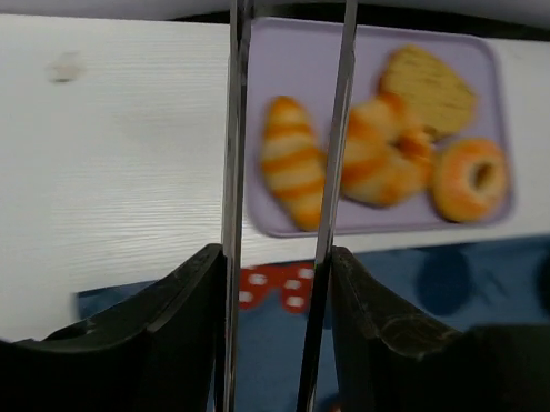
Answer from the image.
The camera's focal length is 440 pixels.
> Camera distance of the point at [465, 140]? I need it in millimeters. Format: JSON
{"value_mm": 457}
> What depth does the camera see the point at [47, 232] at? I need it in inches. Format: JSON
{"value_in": 14.9}
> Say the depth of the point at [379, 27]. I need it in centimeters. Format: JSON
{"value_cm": 48.9}
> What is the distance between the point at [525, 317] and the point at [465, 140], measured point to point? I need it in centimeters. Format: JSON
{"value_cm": 21.0}
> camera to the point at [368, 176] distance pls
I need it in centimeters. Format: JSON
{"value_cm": 40.1}
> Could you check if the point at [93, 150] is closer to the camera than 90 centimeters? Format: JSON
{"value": true}
